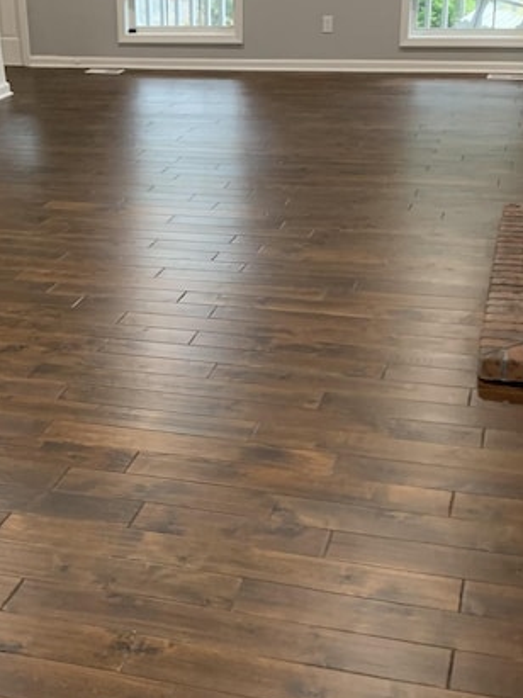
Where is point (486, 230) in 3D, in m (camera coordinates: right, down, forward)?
(0.93, -0.49, 4.48)

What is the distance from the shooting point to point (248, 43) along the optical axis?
8.20m

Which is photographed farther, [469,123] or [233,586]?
[469,123]

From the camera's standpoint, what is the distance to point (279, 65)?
819 centimetres

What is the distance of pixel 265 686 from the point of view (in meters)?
1.94

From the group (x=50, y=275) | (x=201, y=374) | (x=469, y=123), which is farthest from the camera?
(x=469, y=123)

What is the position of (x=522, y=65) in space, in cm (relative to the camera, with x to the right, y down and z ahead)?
(188, -206, 786)

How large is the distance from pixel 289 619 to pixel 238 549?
26 cm

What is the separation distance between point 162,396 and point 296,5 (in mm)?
5674

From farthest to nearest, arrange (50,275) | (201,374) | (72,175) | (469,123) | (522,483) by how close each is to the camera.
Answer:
(469,123), (72,175), (50,275), (201,374), (522,483)

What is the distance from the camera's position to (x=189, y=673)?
1.97m

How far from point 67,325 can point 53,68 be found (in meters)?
5.55

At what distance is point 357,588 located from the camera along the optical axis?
87.3 inches

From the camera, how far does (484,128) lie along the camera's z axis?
20.5ft

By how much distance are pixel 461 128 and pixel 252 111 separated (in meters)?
1.36

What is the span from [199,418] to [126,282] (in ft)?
3.72

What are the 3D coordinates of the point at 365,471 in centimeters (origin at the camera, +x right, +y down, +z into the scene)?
(25, 30, 265)

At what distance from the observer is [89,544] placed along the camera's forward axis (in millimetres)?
2349

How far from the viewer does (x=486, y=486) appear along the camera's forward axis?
8.51 ft

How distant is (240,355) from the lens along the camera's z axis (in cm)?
330

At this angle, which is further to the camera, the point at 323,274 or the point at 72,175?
the point at 72,175

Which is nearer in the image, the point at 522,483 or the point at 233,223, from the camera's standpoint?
the point at 522,483

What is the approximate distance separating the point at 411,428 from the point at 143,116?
4.39m
